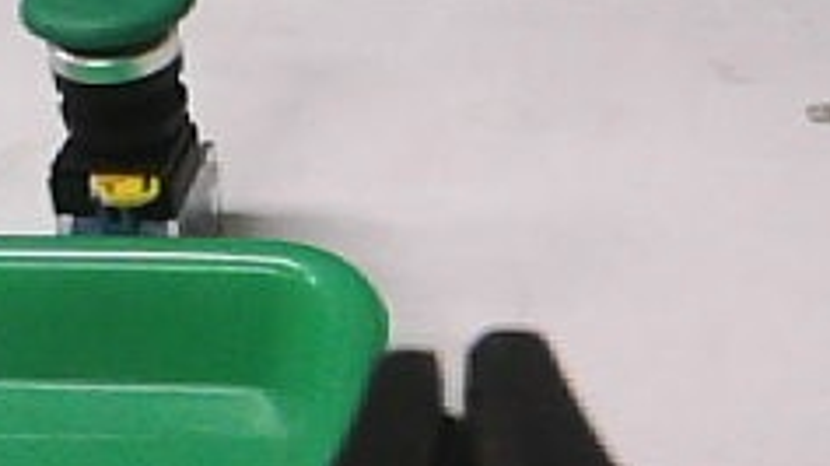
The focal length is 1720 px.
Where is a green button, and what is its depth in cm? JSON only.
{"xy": [99, 5], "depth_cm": 37.6}
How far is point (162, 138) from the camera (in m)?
0.388
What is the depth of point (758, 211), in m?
0.428
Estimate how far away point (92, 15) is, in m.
0.371
